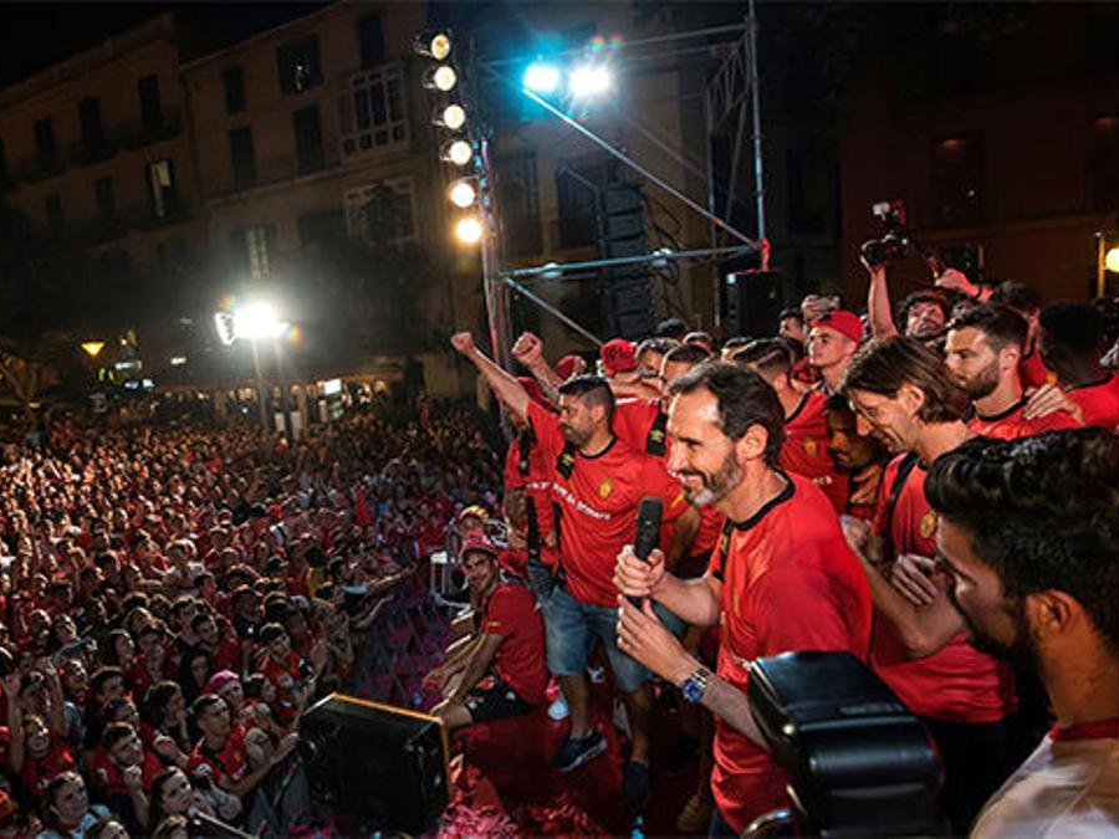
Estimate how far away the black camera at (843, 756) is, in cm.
123.1
